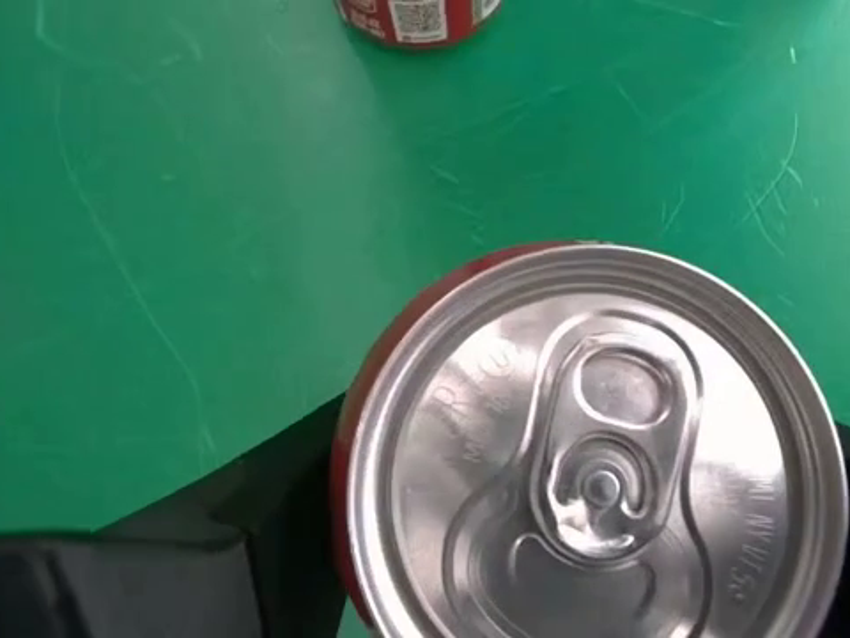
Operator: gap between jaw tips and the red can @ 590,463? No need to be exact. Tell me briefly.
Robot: The straight-line distance between the gripper tips and the red can @ 590,463 is 5 centimetres.
